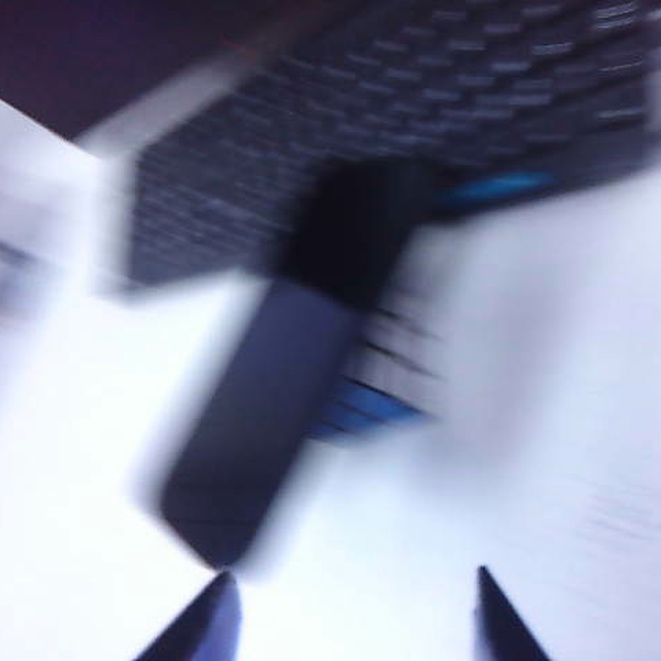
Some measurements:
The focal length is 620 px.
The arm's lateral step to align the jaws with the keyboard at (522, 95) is 5 centimetres right.
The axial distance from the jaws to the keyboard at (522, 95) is 23 centimetres.
